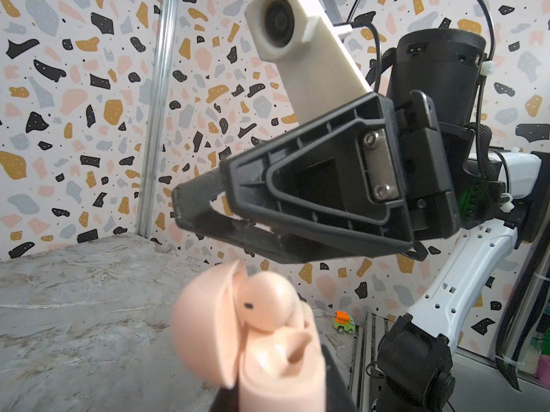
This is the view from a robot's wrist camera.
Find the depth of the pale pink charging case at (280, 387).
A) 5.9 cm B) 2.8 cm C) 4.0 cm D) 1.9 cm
A) 5.9 cm
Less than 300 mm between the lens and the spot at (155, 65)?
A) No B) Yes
A) No
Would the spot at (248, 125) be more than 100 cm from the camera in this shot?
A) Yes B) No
B) No
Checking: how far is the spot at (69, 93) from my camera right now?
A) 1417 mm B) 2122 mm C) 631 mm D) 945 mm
C) 631 mm
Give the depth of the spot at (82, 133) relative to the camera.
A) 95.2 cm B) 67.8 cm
B) 67.8 cm
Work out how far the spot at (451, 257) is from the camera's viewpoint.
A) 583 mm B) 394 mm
B) 394 mm
